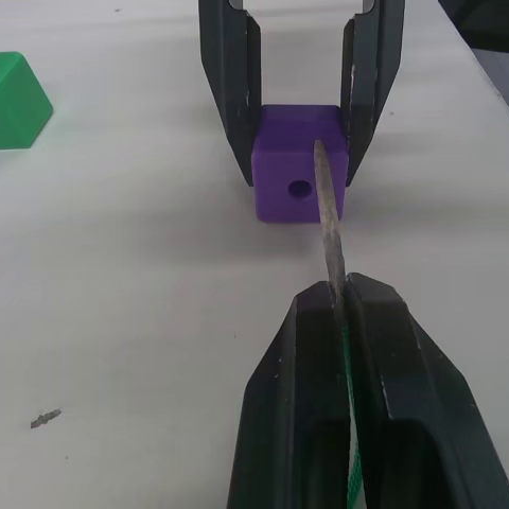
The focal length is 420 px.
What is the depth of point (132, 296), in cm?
12.7
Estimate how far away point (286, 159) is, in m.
0.124
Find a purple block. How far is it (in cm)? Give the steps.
Position in the image: (292, 127)
Edge pixels: (300, 105), (300, 222)
Size in the image = 222 - 105 = 117 px
True size ≈ 3.8 cm
Depth = focal length × true size / size in the image = 420 × 3.8 / 117 = 13.6 cm
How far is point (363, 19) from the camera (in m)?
0.116
